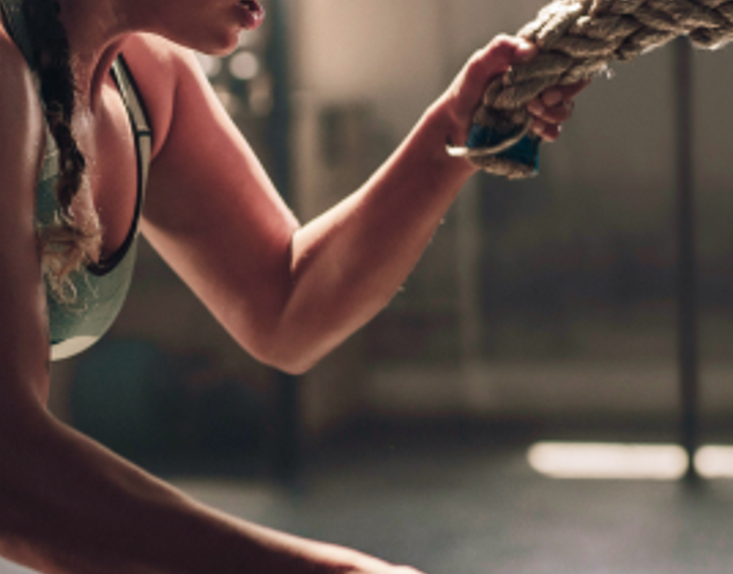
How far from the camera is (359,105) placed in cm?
556

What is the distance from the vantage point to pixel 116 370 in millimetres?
5460

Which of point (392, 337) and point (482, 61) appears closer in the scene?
point (482, 61)

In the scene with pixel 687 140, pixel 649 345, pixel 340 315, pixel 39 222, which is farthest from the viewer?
pixel 649 345

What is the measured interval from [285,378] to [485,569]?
1271 millimetres

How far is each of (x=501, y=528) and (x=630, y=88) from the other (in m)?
1.82

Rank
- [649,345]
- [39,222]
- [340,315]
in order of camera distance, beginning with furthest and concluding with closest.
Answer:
1. [649,345]
2. [340,315]
3. [39,222]

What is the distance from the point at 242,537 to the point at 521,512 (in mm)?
3829

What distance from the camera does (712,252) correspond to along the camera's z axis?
18.6 feet

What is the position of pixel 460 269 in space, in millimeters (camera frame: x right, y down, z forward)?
(325, -61, 5808)

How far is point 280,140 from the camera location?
4950 mm

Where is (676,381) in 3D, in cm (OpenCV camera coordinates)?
(105, 32, 568)

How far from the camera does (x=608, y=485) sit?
490 cm

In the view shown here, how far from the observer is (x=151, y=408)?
5.47 meters

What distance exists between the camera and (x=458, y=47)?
5.64 meters

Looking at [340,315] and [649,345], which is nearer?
[340,315]

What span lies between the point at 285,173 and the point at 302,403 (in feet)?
2.56

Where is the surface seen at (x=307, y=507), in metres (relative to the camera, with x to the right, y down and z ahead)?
(-0.16, 0.60, 4.64)

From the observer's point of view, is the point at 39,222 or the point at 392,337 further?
the point at 392,337

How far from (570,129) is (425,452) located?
46.0 inches

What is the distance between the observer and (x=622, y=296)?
18.7ft

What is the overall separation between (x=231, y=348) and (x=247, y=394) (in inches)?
6.5

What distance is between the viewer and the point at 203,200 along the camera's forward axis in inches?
49.5
